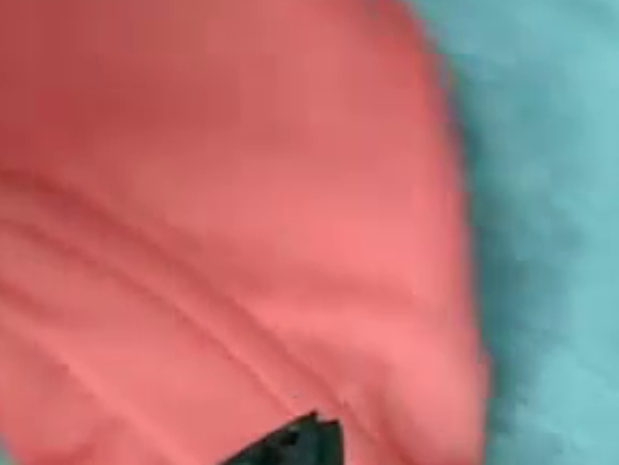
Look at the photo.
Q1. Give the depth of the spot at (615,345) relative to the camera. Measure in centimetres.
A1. Approx. 18.7 cm

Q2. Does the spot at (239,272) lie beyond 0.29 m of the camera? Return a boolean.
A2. False

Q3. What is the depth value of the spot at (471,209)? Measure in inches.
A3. Approx. 7.1 in

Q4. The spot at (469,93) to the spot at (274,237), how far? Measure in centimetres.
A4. Approx. 4.4 cm

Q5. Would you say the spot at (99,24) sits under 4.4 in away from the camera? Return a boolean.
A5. False

